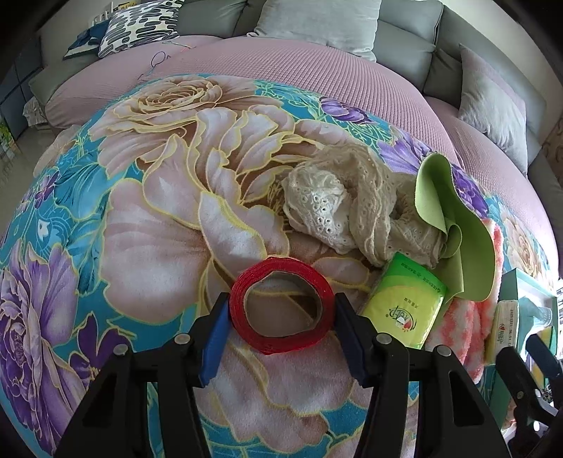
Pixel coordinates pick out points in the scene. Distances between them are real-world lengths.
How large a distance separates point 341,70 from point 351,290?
17.02 inches

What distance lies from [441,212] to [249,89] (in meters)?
0.259

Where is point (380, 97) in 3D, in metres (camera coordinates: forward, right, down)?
(0.293, 0.179, -0.259)

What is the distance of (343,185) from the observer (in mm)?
134

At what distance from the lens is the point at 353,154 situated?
13.9 cm

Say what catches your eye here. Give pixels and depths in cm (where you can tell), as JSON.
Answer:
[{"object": "cream lace cloth", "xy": [338, 208]}, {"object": "red tape roll", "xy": [282, 264], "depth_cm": 11.7}, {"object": "floral blanket", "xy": [148, 247], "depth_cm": 12.3}]

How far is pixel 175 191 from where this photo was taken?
0.141 meters

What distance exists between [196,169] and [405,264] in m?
0.161

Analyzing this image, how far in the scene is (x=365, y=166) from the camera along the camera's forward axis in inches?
5.12

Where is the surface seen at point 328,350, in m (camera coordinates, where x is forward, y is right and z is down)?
(0.116, 0.028, 0.064)

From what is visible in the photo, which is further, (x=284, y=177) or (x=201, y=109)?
(x=201, y=109)

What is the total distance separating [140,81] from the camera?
31.3 centimetres

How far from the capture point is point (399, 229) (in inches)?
4.92

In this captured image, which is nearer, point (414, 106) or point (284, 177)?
point (284, 177)

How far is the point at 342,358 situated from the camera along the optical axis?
0.374 ft

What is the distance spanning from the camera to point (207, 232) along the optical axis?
134 mm

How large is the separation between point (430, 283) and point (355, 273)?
5.1 centimetres

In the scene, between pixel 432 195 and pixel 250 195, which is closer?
pixel 432 195
